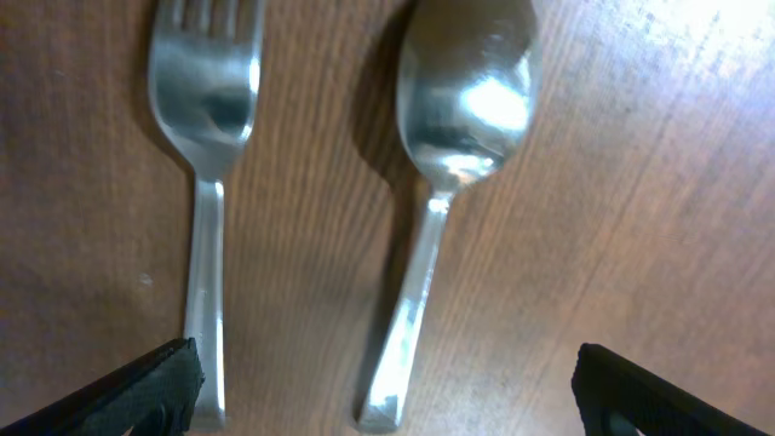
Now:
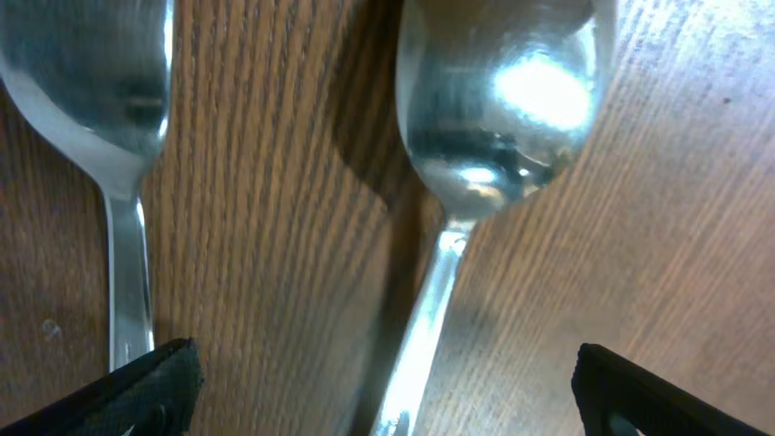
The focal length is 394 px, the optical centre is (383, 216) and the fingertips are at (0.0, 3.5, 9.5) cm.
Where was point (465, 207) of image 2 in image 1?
[446, 185]
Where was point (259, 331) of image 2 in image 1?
[296, 282]
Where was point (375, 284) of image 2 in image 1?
[382, 245]
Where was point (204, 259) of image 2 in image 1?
[258, 228]
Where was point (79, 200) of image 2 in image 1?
[174, 183]
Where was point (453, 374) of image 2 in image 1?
[442, 317]
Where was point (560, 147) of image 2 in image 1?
[509, 142]
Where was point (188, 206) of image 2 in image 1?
[250, 189]
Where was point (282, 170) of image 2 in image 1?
[317, 162]
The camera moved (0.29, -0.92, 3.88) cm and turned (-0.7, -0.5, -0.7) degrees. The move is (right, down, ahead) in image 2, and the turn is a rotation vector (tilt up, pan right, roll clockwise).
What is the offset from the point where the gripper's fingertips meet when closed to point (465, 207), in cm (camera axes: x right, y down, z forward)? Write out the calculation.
Same point in image 1: (446, 185)
Lens distortion: small
Corrected for the turn = (446, 185) rotated by (0.7, 0.5, 0.7) degrees = (450, 181)
Parallax in y = 181 - 207 = -26 px
Pixels from centre = 181 - 216 = -35 px
Depth = (focal length * move down - pixels from centre * move ahead) / parallax = (394 * (-0.92) - (-35) * 3.88) / (-26) = (-362.48 - (-135.8)) / (-26) = -226.68 / (-26) = 8.7 cm
Right of the camera = (x - centre x) * depth / focal length = (465 - 383) * 8.7 / 394 = 1.8 cm
Down from the camera = (y - centre y) * depth / focal length = (207 - 216) * 8.7 / 394 = -0.2 cm
Offset = (right, down, depth) - fingertips = (1.8, -0.2, 8.7) - (0.0, 3.5, 9.5) = (1.8, -3.7, -0.8) cm
If I closed now, would that point be between the fingertips? no
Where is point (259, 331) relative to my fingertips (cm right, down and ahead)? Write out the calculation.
Same point in image 1: (296, 282)
Lens distortion: small
Corrected for the turn = (296, 282) rotated by (0.7, 0.5, 0.7) degrees = (299, 276)
Parallax in y = 276 - 331 = -55 px
Pixels from centre = 276 - 216 = 60 px
Depth = (focal length * move down - pixels from centre * move ahead) / parallax = (394 * (-0.92) - 60 * 3.88) / (-55) = (-362.48 - 232.8) / (-55) = -595.28 / (-55) = 10.8 cm
Right of the camera = (x - centre x) * depth / focal length = (259 - 383) * 10.8 / 394 = -3.4 cm
Down from the camera = (y - centre y) * depth / focal length = (331 - 216) * 10.8 / 394 = 3.2 cm
Offset = (right, down, depth) - fingertips = (-3.4, 3.2, 10.8) - (0.0, 3.5, 9.5) = (-3.4, -0.3, 1.3) cm
If I closed now, would that point be between the fingertips? maybe
